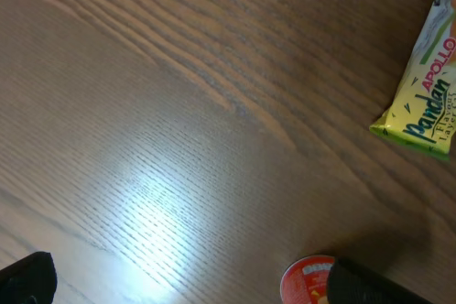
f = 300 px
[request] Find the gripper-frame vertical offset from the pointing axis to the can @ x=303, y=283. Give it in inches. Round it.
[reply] Down 4 in
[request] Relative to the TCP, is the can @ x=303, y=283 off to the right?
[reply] Yes
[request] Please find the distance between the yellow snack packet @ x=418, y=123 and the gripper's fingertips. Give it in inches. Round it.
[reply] 8 in
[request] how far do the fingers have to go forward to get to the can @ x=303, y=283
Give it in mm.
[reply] 97 mm
